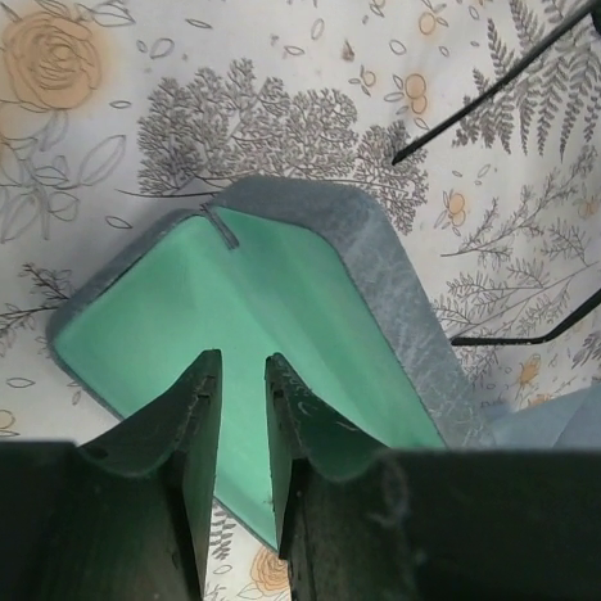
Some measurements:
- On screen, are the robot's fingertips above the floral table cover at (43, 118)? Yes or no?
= No
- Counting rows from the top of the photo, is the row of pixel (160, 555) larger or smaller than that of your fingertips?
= Larger
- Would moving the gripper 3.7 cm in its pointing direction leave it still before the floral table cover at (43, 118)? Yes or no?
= Yes
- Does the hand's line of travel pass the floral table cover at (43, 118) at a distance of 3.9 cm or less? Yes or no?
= No
